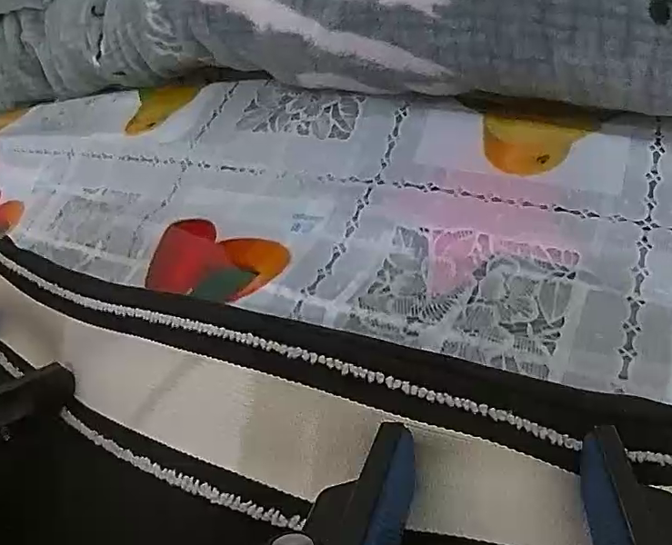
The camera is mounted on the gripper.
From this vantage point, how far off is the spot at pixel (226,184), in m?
0.284
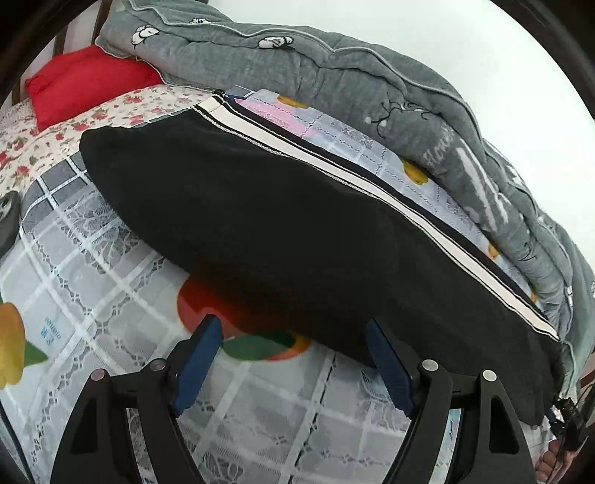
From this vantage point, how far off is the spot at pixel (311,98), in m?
0.346
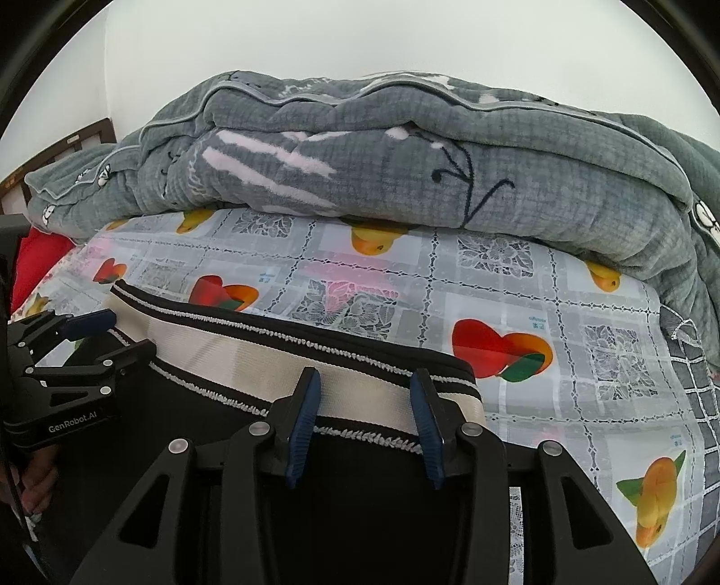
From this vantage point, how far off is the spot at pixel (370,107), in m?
0.205
